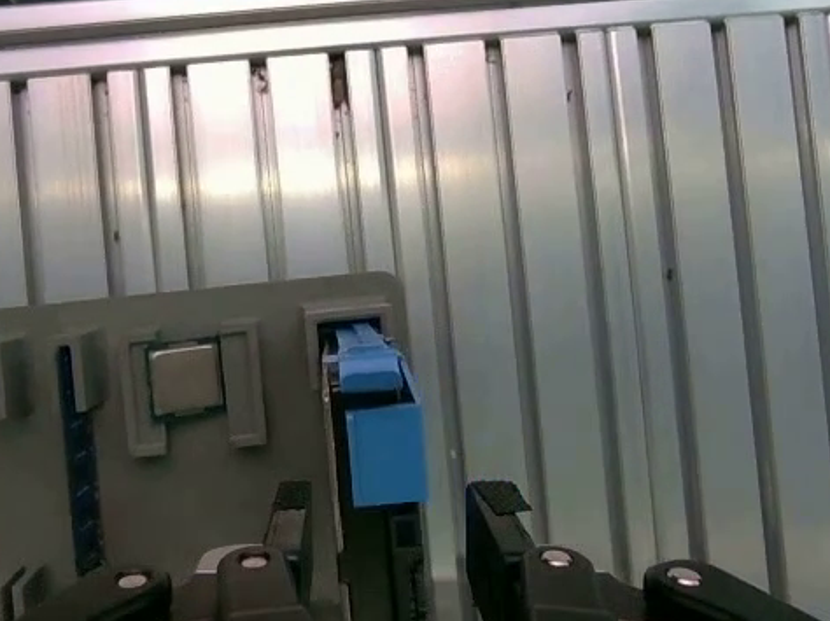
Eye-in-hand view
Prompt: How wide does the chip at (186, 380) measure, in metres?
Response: 0.031 m.

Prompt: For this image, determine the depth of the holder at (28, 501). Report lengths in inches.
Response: 13.0 in.

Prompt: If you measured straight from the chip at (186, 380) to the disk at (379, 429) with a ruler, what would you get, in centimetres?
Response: 16.3 cm.

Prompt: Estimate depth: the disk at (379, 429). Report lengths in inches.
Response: 7.4 in.

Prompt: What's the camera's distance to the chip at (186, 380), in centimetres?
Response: 32.6 cm.

